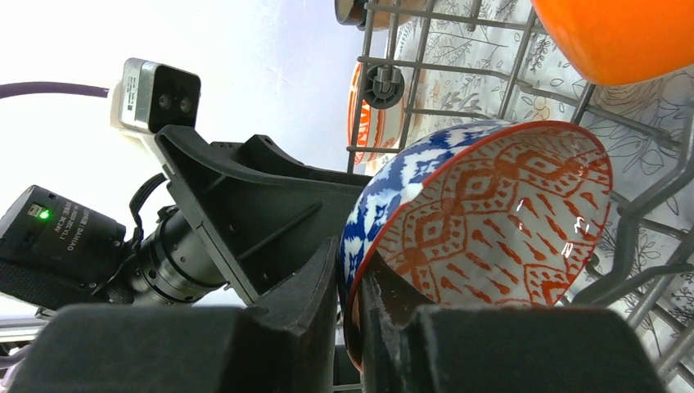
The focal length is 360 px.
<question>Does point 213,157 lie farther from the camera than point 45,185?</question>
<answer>no</answer>
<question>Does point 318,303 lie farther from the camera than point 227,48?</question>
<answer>no</answer>
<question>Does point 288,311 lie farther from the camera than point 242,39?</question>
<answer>no</answer>
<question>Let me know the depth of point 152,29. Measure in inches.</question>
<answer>I'd say 19.0 in.</answer>
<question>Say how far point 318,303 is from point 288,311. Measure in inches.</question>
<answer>Looks like 0.3 in.</answer>
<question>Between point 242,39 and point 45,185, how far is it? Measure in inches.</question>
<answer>Just about 16.1 in.</answer>
